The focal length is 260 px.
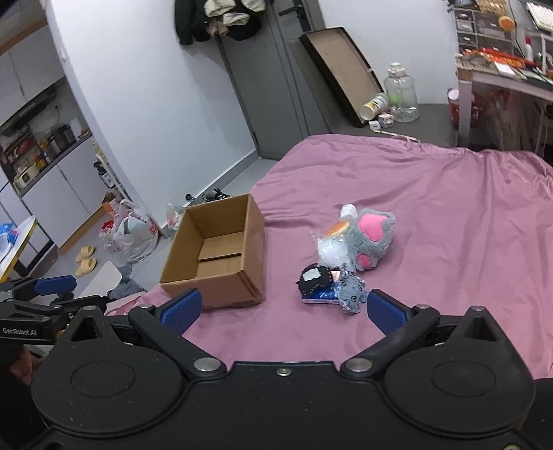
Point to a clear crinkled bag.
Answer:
[331,251]

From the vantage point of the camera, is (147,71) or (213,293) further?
(147,71)

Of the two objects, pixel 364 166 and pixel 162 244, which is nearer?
pixel 364 166

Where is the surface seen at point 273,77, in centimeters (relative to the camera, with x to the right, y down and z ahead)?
(-6.0, -91.1, 137.1)

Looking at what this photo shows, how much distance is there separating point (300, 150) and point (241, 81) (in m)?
1.127

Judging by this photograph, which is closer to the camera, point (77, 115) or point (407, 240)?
point (407, 240)

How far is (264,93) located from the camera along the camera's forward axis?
1504mm

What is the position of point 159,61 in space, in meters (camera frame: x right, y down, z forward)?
(-0.721, -0.969, 1.138)

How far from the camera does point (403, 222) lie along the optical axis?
45.6 cm

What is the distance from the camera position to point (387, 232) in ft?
1.237

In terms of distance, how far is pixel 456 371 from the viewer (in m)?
0.045

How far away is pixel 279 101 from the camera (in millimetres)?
1481

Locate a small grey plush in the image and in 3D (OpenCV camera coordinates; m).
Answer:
[350,292], at (0.096, 0.091, 0.352)

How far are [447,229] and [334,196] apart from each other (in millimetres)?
263

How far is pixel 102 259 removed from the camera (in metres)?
1.557

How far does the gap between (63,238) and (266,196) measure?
8.009 feet

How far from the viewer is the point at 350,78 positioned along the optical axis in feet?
3.016

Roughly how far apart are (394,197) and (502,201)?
25.4cm

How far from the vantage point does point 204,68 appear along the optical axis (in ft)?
4.528
